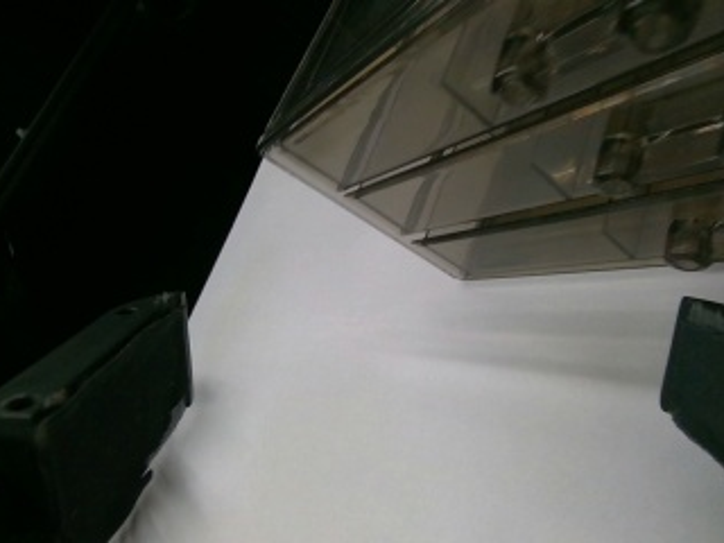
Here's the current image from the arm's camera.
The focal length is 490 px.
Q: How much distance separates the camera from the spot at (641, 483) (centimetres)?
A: ~12.2 cm
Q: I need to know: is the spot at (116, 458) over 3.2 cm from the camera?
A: yes
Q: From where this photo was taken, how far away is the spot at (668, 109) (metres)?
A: ~0.092 m
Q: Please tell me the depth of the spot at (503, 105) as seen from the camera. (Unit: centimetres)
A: ~10.6 cm
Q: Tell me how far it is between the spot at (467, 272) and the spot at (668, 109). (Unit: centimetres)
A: ~11.8 cm
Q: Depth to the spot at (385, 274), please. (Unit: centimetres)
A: ~27.2 cm
